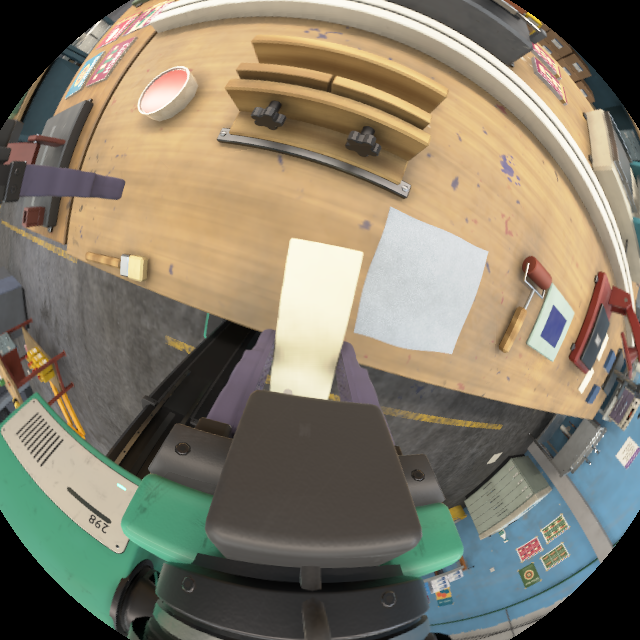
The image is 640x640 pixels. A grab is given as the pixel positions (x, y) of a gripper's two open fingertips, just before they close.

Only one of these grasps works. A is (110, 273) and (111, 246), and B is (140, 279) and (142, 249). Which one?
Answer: A

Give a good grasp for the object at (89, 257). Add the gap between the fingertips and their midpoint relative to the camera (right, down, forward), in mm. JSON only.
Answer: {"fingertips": [[113, 271], [115, 251]], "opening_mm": 41, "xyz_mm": [-391, -111, 289]}

